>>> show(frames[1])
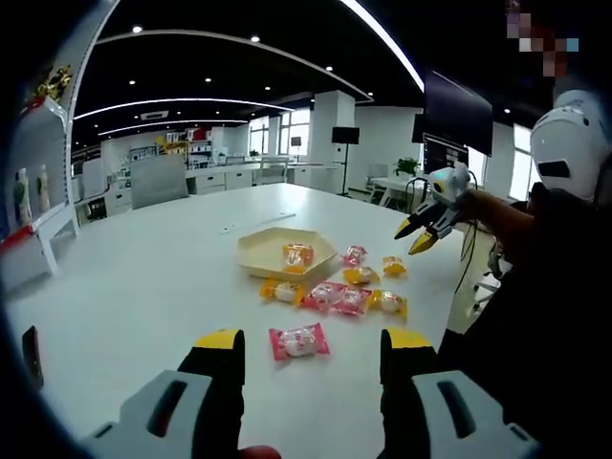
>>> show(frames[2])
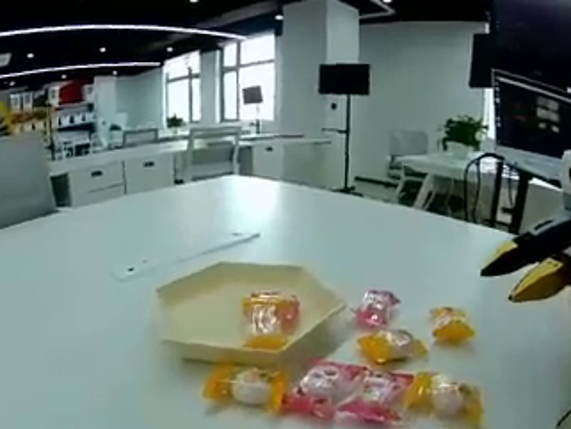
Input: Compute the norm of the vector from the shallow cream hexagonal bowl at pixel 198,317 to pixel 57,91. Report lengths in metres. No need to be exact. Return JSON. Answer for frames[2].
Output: {"answer_m": 7.0}
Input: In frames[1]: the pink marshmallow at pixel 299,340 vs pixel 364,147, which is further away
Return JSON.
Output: {"answer": "pixel 364,147"}
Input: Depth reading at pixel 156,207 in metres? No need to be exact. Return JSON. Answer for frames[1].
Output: {"answer_m": 0.8}
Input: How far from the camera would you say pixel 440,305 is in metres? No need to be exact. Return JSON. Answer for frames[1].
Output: {"answer_m": 0.3}
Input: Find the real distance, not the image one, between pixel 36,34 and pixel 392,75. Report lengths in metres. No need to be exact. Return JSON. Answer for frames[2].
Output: {"answer_m": 5.4}
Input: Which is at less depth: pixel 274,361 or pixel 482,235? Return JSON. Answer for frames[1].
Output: {"answer": "pixel 274,361"}
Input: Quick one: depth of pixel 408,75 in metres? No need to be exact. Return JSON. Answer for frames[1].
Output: {"answer_m": 2.5}
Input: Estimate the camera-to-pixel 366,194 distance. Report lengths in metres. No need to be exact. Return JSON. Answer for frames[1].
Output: {"answer_m": 4.9}
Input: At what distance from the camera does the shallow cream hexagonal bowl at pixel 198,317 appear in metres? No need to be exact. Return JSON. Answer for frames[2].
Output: {"answer_m": 0.4}
